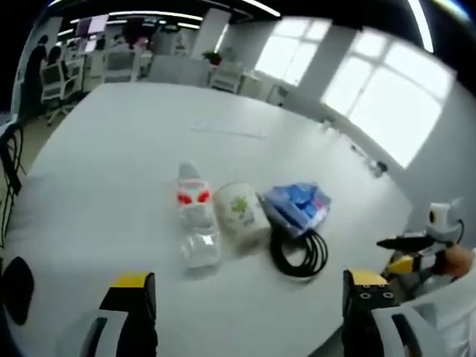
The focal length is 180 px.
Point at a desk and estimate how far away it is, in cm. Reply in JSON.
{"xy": [126, 143], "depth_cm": 33.7}
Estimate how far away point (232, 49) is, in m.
3.792
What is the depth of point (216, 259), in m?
0.231
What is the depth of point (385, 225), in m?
0.547
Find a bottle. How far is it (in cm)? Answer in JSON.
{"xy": [196, 218], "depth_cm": 23.0}
